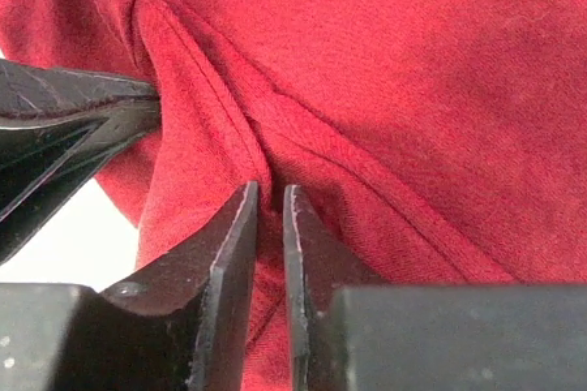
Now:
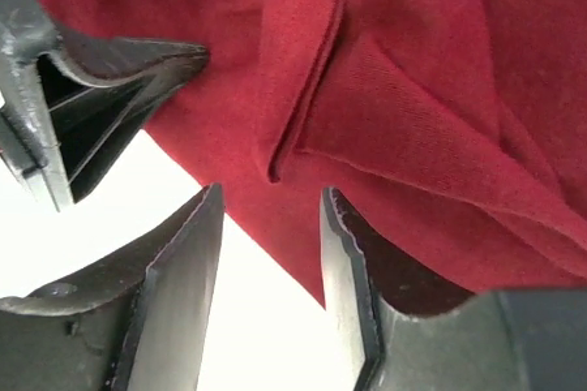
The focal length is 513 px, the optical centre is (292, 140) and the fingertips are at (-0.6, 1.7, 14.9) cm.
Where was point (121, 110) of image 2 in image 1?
[56, 159]
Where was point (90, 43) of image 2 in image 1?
out of view
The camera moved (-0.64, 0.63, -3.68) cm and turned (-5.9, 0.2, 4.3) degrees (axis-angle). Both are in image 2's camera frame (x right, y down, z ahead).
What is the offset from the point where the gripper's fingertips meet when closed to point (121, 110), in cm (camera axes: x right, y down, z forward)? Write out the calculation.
Same point in image 1: (56, 159)
Lens distortion: small
Corrected for the turn = (56, 159) rotated by (5.9, -0.2, -4.3) degrees = (54, 124)
Disparity in x = 54 - 121 = -67 px
Pixels from centre = 54 - 292 = -238 px
Depth = (focal length × move right - pixels from centre × move ahead) / disparity = (513 × (-0.64) - (-238) × (-3.68)) / (-67) = (-328.32 - 875.84) / (-67) = -1204.16 / (-67) = 18.0 cm
Right of the camera = (x - centre x) × depth / focal length = (121 - 292) × 18.0 / 513 = -6.0 cm
Down from the camera = (y - centre y) × depth / focal length = (110 - 140) × 18.0 / 513 = -1.1 cm
From the fingertips = (right, down, depth) - fingertips = (-6.0, -1.1, 18.0) - (-0.6, 1.7, 14.9) = (-5.4, -2.8, 3.1) cm
Between the fingers? no
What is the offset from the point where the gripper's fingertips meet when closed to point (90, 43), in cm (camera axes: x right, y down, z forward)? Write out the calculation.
Same point in image 1: out of view, so can't triangulate
Depth ≈ 14.1 cm
Right of the camera = (x - centre x) × depth / focal length = (90 - 292) × 14.1 / 513 = -5.6 cm
Down from the camera = (y - centre y) × depth / focal length = (43 - 140) × 14.1 / 513 = -2.7 cm
From the fingertips = (right, down, depth) - fingertips = (-5.6, -2.7, 14.1) - (-0.6, 1.7, 14.9) = (-5.0, -4.4, -0.8) cm
Between the fingers? no
